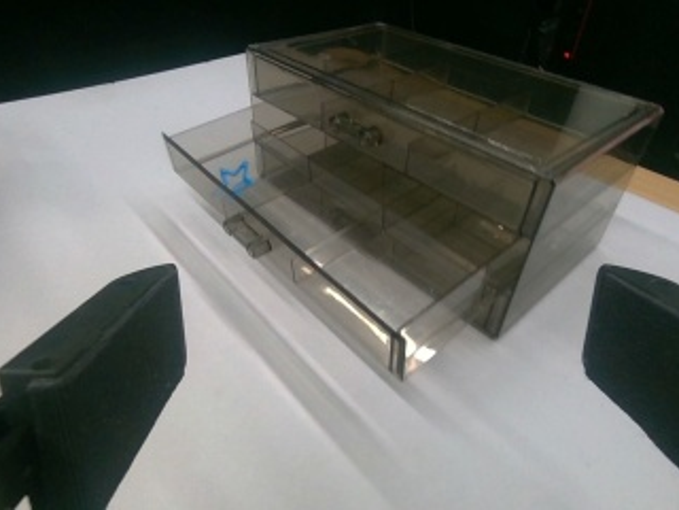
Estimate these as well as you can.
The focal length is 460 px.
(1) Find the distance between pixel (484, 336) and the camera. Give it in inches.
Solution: 10.4
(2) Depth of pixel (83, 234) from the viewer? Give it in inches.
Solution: 12.8
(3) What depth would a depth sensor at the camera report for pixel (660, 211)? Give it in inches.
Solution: 14.5
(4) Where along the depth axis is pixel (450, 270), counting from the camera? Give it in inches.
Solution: 10.1
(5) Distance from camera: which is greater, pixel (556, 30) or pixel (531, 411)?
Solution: pixel (556, 30)
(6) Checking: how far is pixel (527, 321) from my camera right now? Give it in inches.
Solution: 10.8
